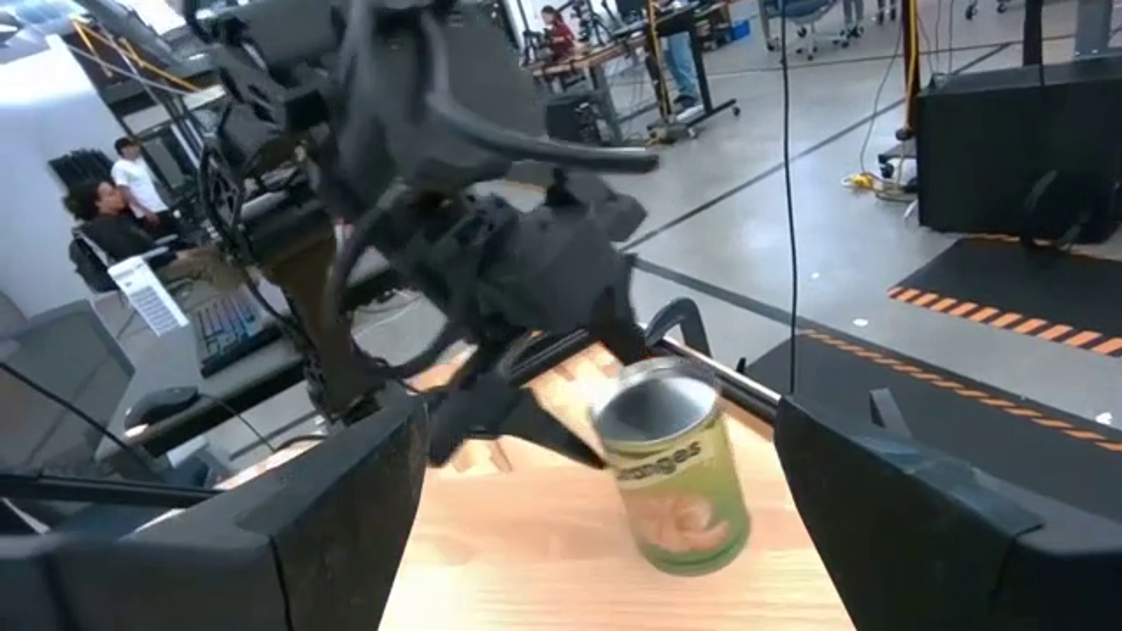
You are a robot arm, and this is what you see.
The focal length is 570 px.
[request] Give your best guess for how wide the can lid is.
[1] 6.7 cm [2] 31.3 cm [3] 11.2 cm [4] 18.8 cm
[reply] [1] 6.7 cm
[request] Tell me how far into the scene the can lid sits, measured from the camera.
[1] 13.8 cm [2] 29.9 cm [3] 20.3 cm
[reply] [2] 29.9 cm
